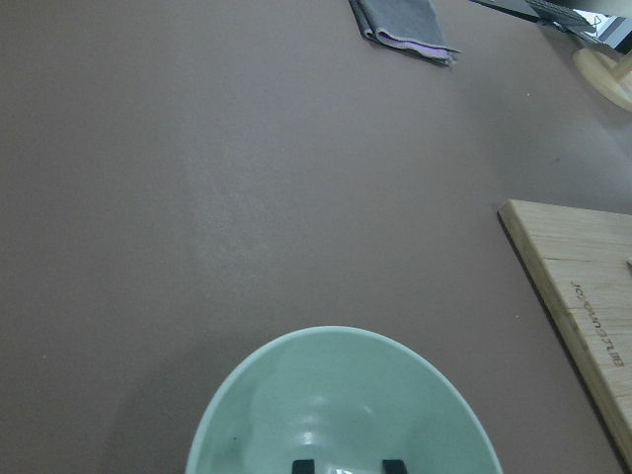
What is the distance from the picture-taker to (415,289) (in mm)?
322

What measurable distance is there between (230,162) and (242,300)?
0.359 feet

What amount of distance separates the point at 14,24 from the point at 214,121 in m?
0.153

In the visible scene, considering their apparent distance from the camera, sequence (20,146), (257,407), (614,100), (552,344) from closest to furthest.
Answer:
(257,407) < (20,146) < (552,344) < (614,100)

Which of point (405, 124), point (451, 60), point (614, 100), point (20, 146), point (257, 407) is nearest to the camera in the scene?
point (257, 407)

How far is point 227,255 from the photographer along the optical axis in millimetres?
279

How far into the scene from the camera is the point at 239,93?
0.373m

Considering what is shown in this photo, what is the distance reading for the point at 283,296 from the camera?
0.910 feet

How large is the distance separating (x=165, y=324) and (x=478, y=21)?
0.661 m

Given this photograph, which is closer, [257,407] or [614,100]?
[257,407]

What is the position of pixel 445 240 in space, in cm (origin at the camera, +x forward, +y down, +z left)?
(36.5, 0.1, -10.3)

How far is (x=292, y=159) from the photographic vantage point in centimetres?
35.1

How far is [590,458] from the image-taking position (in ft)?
0.967

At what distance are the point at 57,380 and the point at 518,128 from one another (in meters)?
0.512

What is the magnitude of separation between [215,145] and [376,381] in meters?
0.198

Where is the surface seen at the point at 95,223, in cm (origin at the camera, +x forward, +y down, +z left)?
(25.7, -0.9, 12.4)

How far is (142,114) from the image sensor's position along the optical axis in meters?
0.319

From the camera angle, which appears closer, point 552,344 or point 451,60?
point 552,344

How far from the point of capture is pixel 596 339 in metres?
0.339

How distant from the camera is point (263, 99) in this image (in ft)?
1.245

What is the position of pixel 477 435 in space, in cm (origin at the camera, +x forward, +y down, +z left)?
(20.6, 8.8, -7.2)

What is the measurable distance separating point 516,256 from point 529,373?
10.8cm

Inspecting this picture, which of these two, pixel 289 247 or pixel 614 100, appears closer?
pixel 289 247
